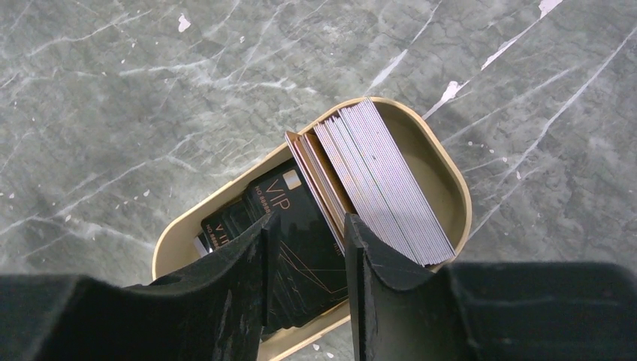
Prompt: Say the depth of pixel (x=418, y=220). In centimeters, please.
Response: Looking through the camera, pixel (x=418, y=220) is about 15.1 centimeters away.

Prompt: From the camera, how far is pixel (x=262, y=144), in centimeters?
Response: Pixel (x=262, y=144) has a depth from the camera of 23.6 centimeters.

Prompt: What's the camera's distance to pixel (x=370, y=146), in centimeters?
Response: Pixel (x=370, y=146) sits 15.6 centimeters from the camera.

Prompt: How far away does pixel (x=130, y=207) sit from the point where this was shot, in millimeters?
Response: From the lens, pixel (x=130, y=207) is about 261 millimeters away.

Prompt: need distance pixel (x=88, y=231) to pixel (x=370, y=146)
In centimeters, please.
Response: As the crow flies, pixel (x=88, y=231) to pixel (x=370, y=146) is 25.5 centimeters.

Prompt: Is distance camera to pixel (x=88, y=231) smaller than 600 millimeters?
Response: yes

